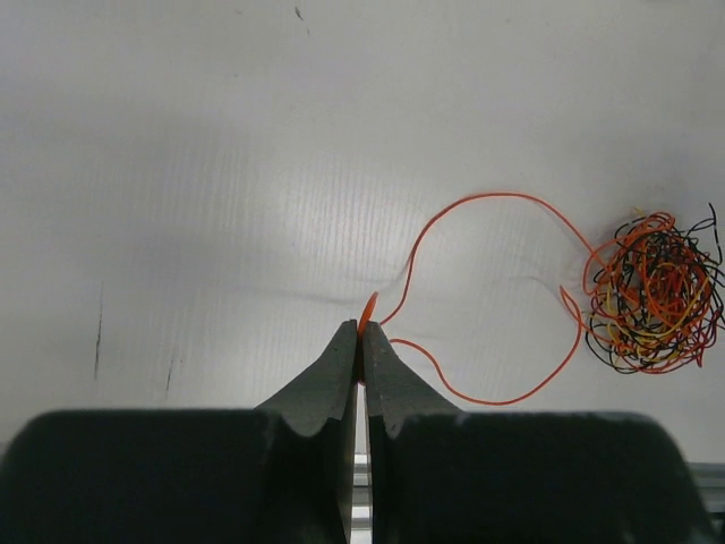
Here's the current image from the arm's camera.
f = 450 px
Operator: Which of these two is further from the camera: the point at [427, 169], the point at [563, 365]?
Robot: point at [563, 365]
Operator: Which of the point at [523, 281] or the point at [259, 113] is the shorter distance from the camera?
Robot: point at [259, 113]
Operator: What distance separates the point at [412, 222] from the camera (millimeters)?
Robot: 292
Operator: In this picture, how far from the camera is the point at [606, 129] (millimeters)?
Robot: 312
